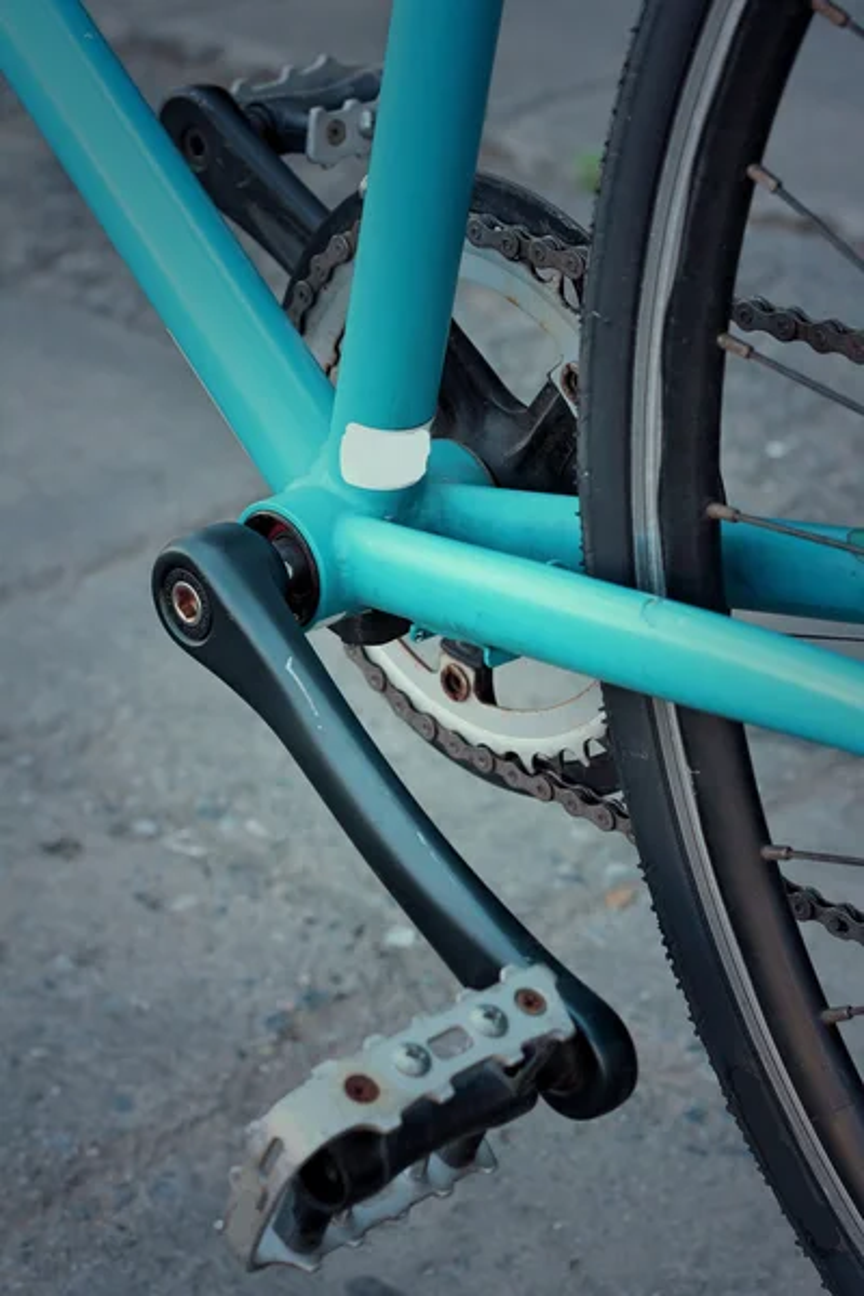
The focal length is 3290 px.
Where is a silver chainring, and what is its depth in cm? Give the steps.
Location: (422, 666)
Opposite edges: (495, 182), (517, 787)
Apparent size = √((517 - 495)² + (787 - 182)²) = 605 px
Actual size ≈ 17.9 cm
Depth = focal length × actual size / apparent size = 3290 × 17.9 / 605 = 97.3 cm
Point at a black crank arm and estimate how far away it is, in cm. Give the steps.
Location: (361, 783)
Opposite edges: (176, 545), (621, 1102)
Apparent size = √((621 - 176)² + (1102 - 545)²) = 713 px
Actual size ≈ 18.5 cm
Depth = focal length × actual size / apparent size = 3290 × 18.5 / 713 = 85.4 cm
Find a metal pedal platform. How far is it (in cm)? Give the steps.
Location: (394, 1122)
Opposite edges: (230, 1243), (558, 996)
Apparent size = √((558 - 230)² + (1243 - 996)²) = 411 px
Actual size ≈ 9.8 cm
Depth = focal length × actual size / apparent size = 3290 × 9.8 / 411 = 78.4 cm
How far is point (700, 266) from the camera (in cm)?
79.7
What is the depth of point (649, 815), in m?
0.842
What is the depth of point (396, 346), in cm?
87.1
